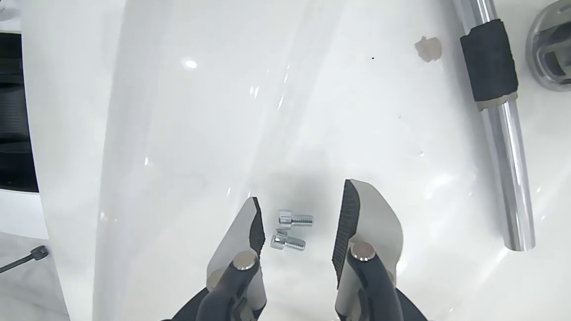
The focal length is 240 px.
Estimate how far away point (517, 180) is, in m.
0.118
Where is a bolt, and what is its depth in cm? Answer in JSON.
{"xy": [280, 240], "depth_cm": 15.7}
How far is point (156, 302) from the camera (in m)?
0.186
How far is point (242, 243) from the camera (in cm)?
9.4
